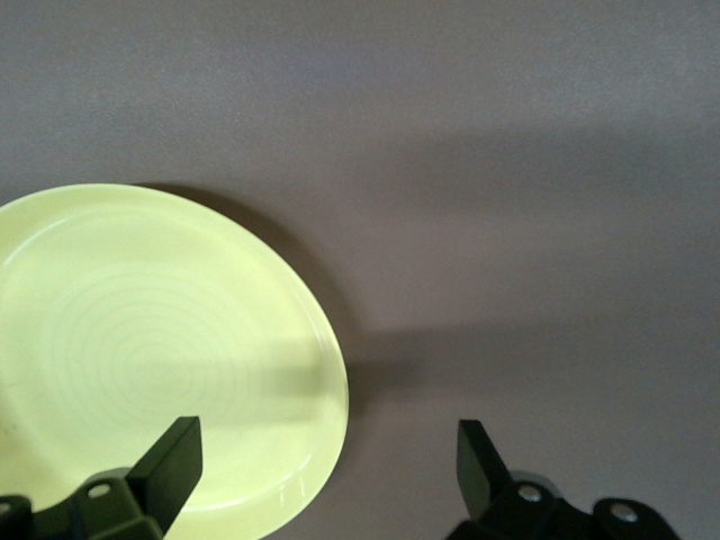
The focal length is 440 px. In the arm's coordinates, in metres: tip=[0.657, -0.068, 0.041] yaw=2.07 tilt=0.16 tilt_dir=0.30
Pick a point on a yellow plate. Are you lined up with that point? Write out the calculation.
Yellow plate: at (149, 314)
Going straight down, the gripper lands at: (339, 391)
Offset right in the picture ≈ -0.083 m
Offset up in the picture ≈ 0.033 m
Picture right, in the arm's axes = (cos(yaw), sin(yaw)) = (cos(2.07), sin(2.07)) = (-0.479, 0.878)
Picture up, in the arm's axes = (-sin(yaw), cos(yaw)) = (-0.878, -0.479)
Move = offset right × picture right + offset up × picture up = -0.083 × (-0.479, 0.878) + 0.033 × (-0.878, -0.479) = (0.011, -0.089) m
New position = tip + move = (0.657, -0.068) + (0.011, -0.089) = (0.668, -0.157) m
Distance to move = √(0.011² + (-0.089)²) = 0.090 m
Lined up (within 0.02 m)? 0.090 ≥ 0.02, so no
